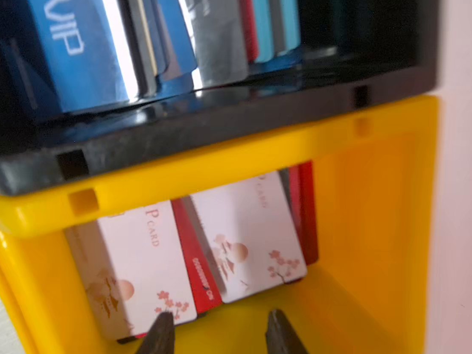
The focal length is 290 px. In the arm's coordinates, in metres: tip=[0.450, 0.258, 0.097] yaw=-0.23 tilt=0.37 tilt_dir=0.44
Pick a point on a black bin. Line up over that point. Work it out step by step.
Black bin: at (182, 147)
Spot straight below the gripper: (185, 237)
Gap right in the picture ≈ -0.009 m
Gap up in the picture ≈ 0.055 m
Picture right, in the arm's axes = (cos(yaw), sin(yaw)) = (cos(-0.23), sin(-0.23)) = (0.974, -0.228)
Picture up, in the arm's axes = (-sin(yaw), cos(yaw)) = (0.228, 0.974)
Move = gap right * picture right + gap up * picture up = -0.009 * (0.974, -0.228) + 0.055 * (0.228, 0.974) = (0.004, 0.056) m
New position = tip + move = (0.450, 0.258) + (0.004, 0.056) = (0.454, 0.314) m
Distance to move = sqrt(0.004^2 + 0.056^2) = 0.056 m
Lined up already (within 0.02 m)? 0.056 >= 0.02, so no
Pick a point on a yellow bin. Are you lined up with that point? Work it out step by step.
Yellow bin: at (373, 219)
Spot straight below the gripper: (185, 237)
Gap right in the picture ≈ 0.084 m
Gap up in the picture ≈ 0.015 m
Picture right, in the arm's axes = (cos(yaw), sin(yaw)) = (cos(-0.23), sin(-0.23)) = (0.974, -0.228)
Picture up, in the arm's axes = (-sin(yaw), cos(yaw)) = (0.228, 0.974)
Move = gap right * picture right + gap up * picture up = 0.084 * (0.974, -0.228) + 0.015 * (0.228, 0.974) = (0.085, -0.005) m
New position = tip + move = (0.450, 0.258) + (0.085, -0.005) = (0.535, 0.253) m
Distance to move = sqrt(0.085^2 + (-0.005)^2) = 0.085 m
Lined up (within 0.02 m)? 0.085 >= 0.02, so no
